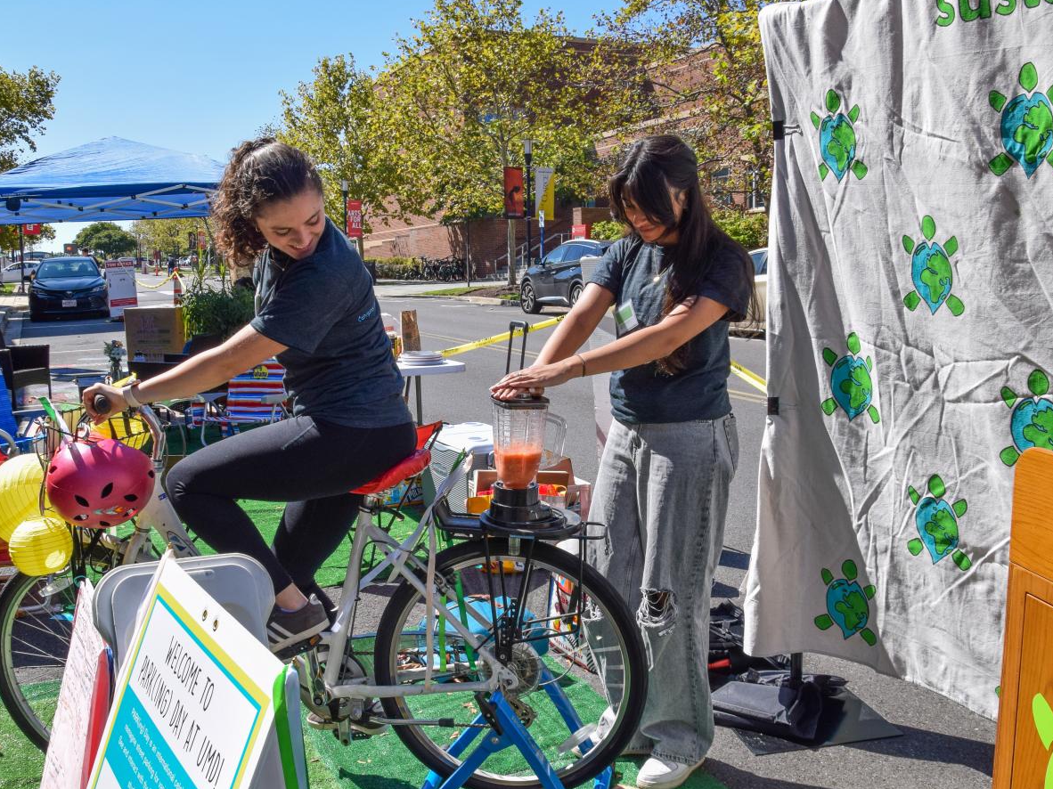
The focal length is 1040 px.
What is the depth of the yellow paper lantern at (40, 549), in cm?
331.8
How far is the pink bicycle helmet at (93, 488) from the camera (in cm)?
299.8
